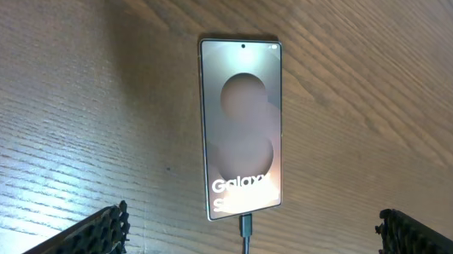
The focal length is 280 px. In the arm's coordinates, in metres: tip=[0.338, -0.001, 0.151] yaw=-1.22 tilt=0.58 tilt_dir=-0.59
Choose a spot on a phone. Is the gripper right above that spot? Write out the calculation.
Phone: pixel (239, 62)
Where the gripper would land: (170, 145)
Gap right in the picture ≈ 0.059 m
Gap up in the picture ≈ 0.071 m
Picture right, in the arm's axes = (cos(yaw), sin(yaw)) = (cos(-1.22), sin(-1.22)) = (0.344, -0.939)
Picture up, in the arm's axes = (-sin(yaw), cos(yaw)) = (0.939, 0.344)
Move = gap right × picture right + gap up × picture up = 0.059 × (0.344, -0.939) + 0.071 × (0.939, 0.344) = (0.087, -0.031) m
Goal = tip + move = (0.338, -0.001) + (0.087, -0.031) = (0.425, -0.032) m
Distance to move = √(0.087² + (-0.031)²) = 0.092 m
Lined up (within 0.02 m)? 0.092 ≥ 0.02, so no
